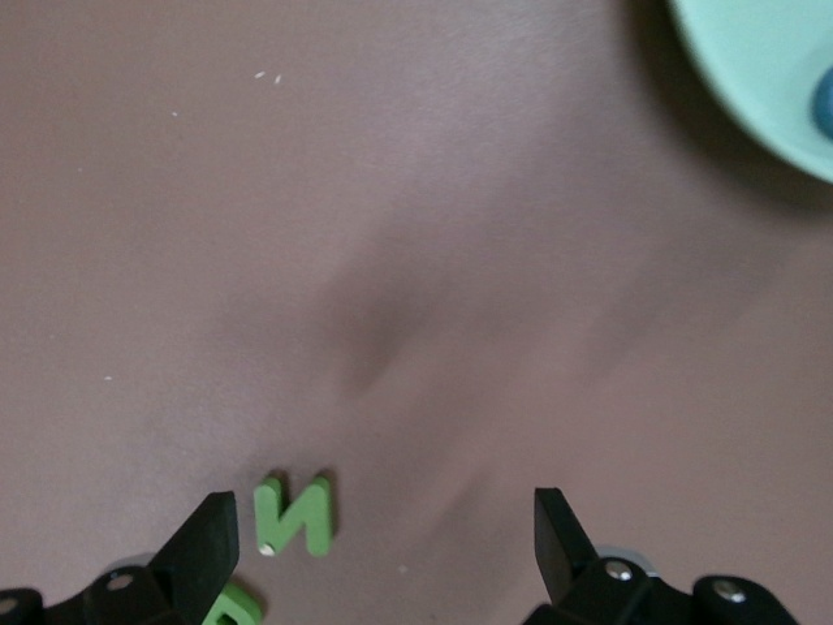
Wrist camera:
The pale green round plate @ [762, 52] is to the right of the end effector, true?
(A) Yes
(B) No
A

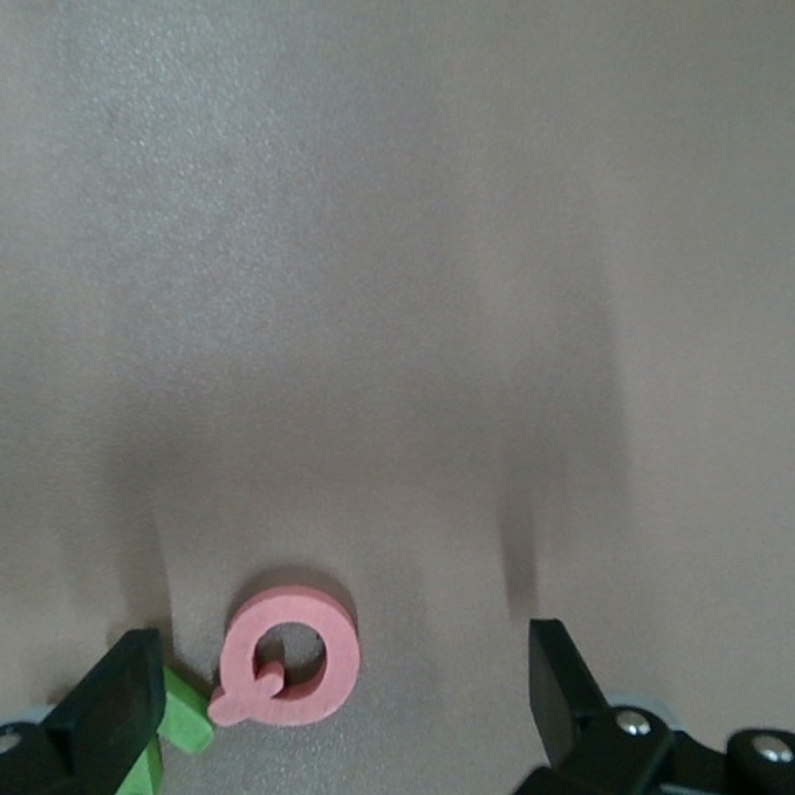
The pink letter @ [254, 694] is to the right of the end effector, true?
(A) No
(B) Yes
A

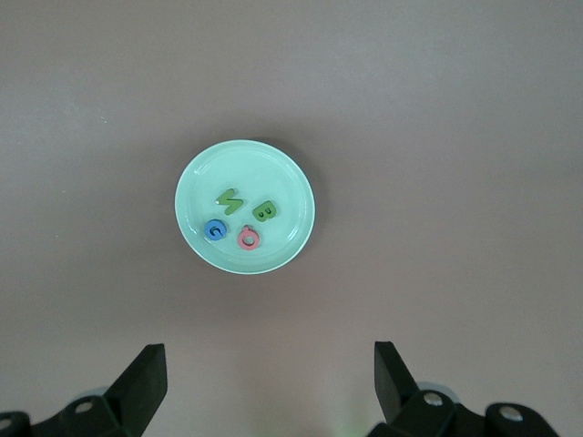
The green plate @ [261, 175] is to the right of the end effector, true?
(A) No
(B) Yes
A

